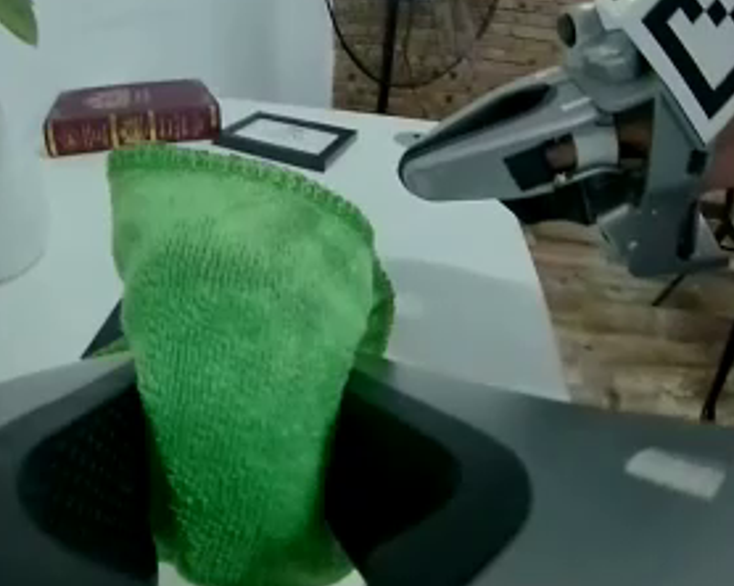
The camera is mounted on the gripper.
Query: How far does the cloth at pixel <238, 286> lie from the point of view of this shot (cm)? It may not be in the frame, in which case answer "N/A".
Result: approx. 7.3 centimetres
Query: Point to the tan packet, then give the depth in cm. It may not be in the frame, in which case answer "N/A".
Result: N/A
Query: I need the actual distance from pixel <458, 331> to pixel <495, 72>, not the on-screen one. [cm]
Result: approx. 186.5 centimetres
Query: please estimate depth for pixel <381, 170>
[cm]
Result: approx. 43.9 centimetres
